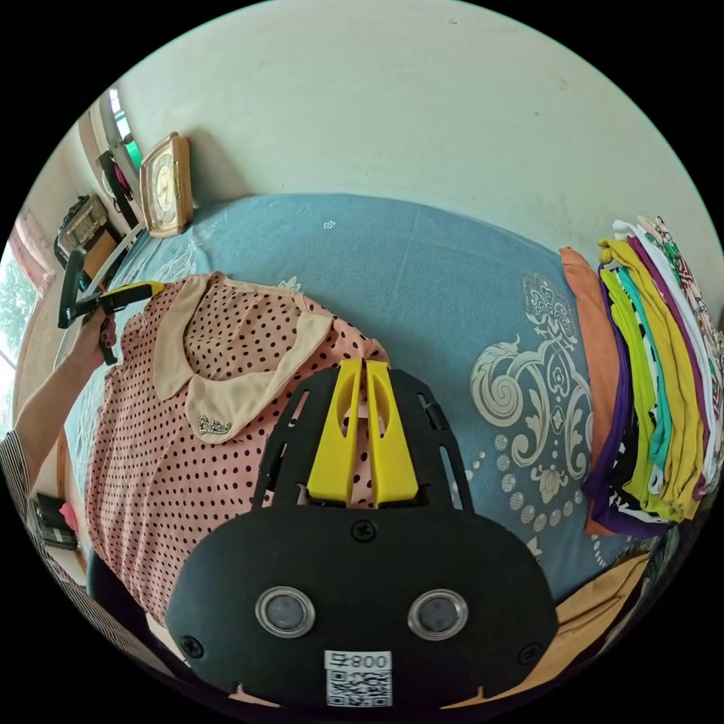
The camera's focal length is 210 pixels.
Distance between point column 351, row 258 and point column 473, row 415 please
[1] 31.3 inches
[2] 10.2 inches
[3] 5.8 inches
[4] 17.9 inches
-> [2]
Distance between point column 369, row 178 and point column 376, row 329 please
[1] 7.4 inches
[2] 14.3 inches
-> [2]
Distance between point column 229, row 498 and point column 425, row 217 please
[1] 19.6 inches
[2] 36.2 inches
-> [1]
